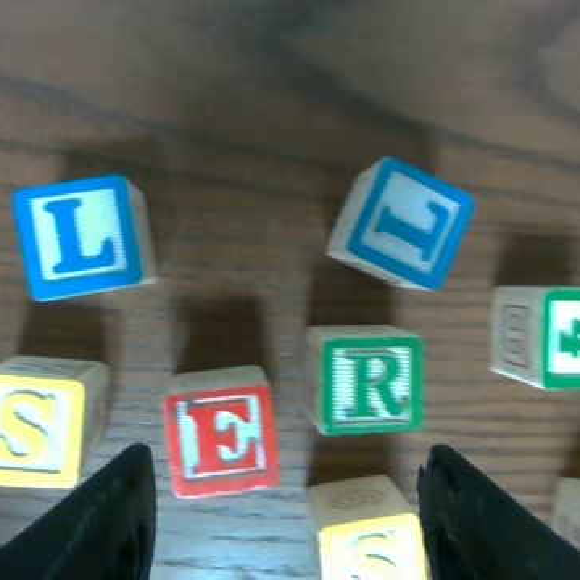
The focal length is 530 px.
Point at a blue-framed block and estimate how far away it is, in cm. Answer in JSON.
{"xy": [103, 190], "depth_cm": 14.0}
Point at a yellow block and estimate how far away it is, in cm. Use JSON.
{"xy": [24, 410], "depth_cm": 14.0}
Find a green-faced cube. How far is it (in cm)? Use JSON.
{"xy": [561, 327], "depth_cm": 15.6}
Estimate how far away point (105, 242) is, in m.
0.141
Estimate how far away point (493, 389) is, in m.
0.186
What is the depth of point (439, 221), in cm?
15.1
